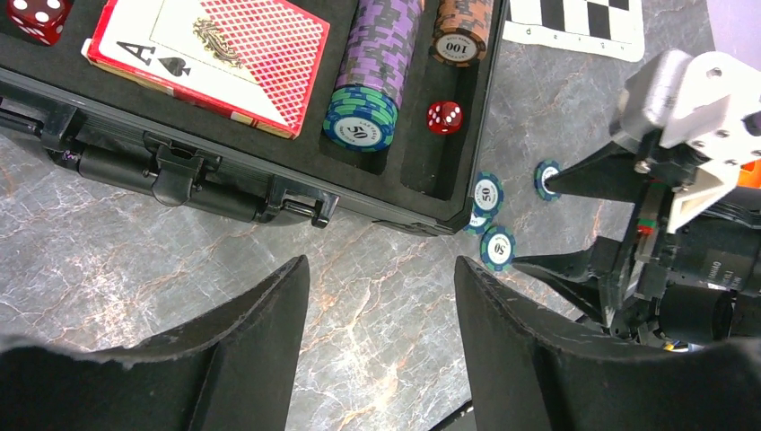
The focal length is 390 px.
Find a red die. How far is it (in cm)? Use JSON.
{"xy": [445, 112], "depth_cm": 25.4}
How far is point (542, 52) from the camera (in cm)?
37.4
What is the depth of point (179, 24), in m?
0.170
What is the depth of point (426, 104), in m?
0.268
